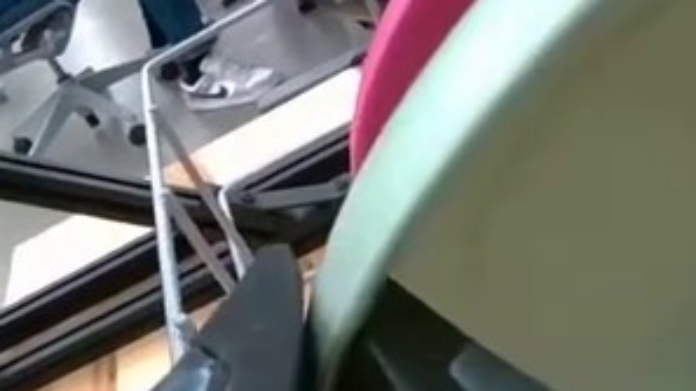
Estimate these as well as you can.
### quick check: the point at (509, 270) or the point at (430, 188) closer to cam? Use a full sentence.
Looking at the point at (509, 270) and the point at (430, 188), the camera sits closer to the point at (430, 188).

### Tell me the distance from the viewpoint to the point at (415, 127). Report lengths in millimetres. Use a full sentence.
The point at (415, 127) is at a depth of 81mm.

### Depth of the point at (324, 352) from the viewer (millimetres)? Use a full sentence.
The point at (324, 352) has a depth from the camera of 87mm.

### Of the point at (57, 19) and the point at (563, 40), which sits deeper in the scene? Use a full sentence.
Ranking the point at (57, 19) and the point at (563, 40) by depth, the farther comes out as the point at (57, 19).

